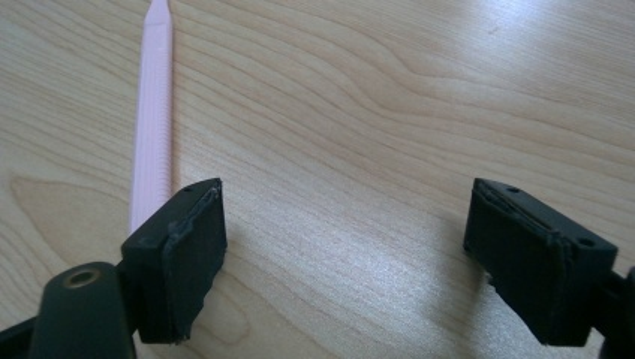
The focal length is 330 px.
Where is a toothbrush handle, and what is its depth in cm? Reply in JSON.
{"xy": [153, 112], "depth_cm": 13.0}
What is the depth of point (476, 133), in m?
0.13
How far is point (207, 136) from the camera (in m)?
0.13
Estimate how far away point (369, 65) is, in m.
0.14
